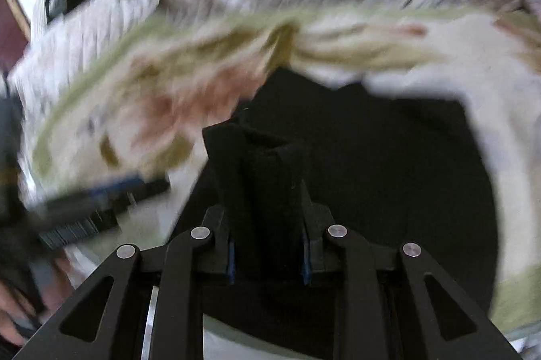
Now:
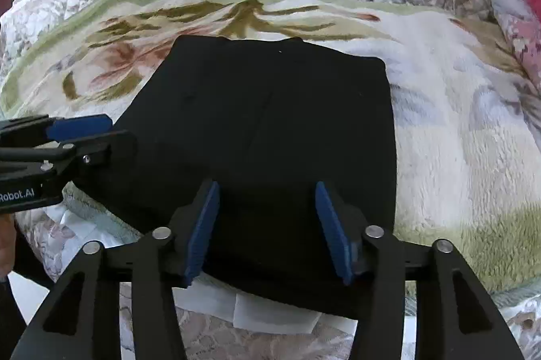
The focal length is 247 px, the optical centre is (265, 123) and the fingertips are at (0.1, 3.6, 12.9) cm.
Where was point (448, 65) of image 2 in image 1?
[506, 86]
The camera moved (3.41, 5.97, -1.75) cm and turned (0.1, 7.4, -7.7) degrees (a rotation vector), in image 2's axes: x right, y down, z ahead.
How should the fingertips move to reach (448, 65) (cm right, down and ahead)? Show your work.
Match in image 1: (506, 86)
Lens distortion: too large to triangulate
Depth by eye ≈ 21.7 cm
Right of the camera ≈ 20.7 cm
Down from the camera ≈ -6.6 cm
Offset = (right, down, depth) - fingertips = (20.7, -6.6, 21.7) - (0.1, 3.6, 12.9) = (20.6, -10.2, 8.8) cm
Is that point where the fingertips would close? no
